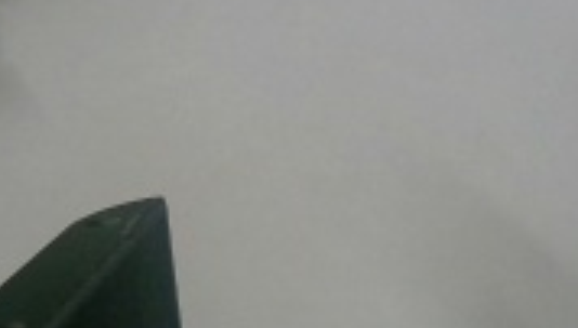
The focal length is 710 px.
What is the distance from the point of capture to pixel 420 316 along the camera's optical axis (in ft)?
0.550

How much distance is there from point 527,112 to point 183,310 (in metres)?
0.109

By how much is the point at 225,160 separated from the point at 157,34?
0.234 feet

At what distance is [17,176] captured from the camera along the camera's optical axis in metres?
0.256

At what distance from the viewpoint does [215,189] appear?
21.7 centimetres

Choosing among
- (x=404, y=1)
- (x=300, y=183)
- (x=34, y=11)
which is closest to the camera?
(x=300, y=183)

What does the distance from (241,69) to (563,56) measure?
0.339 ft

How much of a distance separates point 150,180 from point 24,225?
0.046 metres

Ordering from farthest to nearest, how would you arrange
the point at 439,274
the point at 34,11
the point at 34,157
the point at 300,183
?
the point at 34,11, the point at 34,157, the point at 300,183, the point at 439,274

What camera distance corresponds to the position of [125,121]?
251 mm

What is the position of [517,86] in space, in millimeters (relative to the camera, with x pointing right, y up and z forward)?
(65, 22, 196)

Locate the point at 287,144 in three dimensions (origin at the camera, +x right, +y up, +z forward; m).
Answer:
(0.000, 0.005, 0.216)

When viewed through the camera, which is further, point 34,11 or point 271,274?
point 34,11

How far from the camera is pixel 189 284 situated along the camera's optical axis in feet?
0.661

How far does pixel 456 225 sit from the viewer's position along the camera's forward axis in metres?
0.178

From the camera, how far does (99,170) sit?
9.53 inches

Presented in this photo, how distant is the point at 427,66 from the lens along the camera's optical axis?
21.3cm

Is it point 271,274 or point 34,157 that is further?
point 34,157

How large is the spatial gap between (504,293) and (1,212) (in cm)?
17.0

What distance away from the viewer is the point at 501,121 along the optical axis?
19.1 centimetres

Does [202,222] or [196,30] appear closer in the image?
[202,222]

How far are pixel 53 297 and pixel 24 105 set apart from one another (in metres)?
0.216

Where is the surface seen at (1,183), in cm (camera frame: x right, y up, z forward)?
(-9.7, -0.8, 25.8)
